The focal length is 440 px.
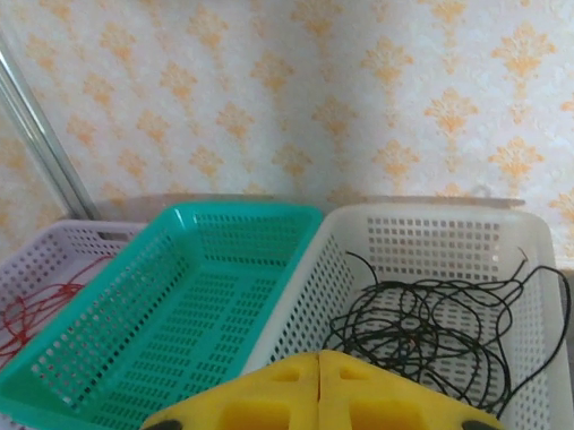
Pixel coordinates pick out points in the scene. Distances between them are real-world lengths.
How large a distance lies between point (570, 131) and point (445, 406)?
1.622ft

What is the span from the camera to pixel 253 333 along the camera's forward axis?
0.444m

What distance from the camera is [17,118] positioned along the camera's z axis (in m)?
0.719

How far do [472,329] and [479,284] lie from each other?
0.067 metres

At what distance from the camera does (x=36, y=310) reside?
72.2cm

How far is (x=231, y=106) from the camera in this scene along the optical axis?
1.972 feet

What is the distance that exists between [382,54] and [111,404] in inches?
20.20

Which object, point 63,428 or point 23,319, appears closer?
point 63,428

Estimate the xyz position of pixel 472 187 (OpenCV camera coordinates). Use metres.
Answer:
(0.232, -0.035, 0.536)

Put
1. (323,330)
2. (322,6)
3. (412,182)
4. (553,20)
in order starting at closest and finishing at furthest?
(553,20) → (322,6) → (323,330) → (412,182)

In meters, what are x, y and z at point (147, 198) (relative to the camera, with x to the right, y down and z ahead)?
(-0.235, -0.028, 0.771)

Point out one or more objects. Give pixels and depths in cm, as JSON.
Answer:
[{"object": "white basket", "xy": [452, 239], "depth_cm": 54.1}]

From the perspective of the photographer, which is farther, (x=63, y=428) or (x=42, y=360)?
(x=42, y=360)

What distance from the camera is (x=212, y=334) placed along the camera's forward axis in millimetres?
595

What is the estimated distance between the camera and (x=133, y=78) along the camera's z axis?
0.634 meters

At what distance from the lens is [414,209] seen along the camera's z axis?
0.547m

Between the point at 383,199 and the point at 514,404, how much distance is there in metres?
0.291

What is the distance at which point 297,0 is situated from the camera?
0.485 meters
